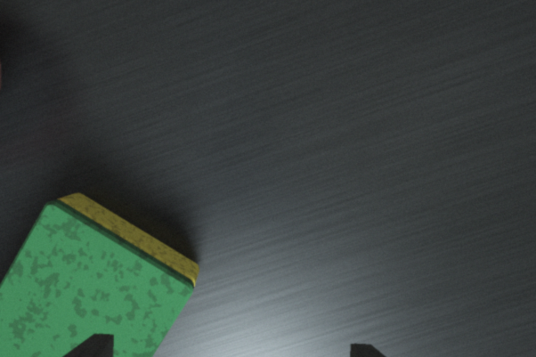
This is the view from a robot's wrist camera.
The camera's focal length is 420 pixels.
**Question:** The sponge vs the spot at (313,31), closer to tool tip?
**Answer:** The sponge

**Question:** I need the distance from the fingertips to the spot at (259,12).
**Answer:** ~11.7 cm

